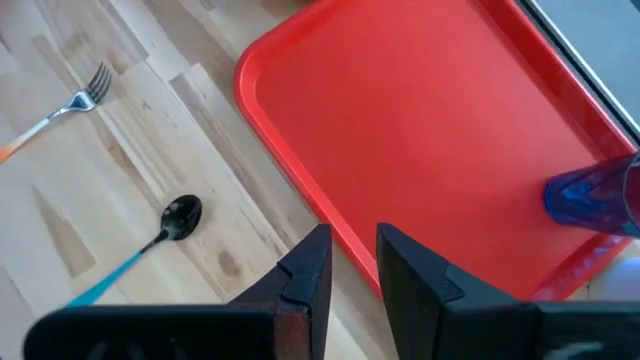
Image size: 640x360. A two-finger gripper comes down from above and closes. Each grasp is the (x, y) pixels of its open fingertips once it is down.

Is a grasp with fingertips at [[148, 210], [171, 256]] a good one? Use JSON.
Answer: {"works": false, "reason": "misses"}

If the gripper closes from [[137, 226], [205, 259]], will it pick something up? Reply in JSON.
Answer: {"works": false, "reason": "slips"}

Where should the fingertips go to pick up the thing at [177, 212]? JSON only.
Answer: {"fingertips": [[168, 195], [201, 236]]}

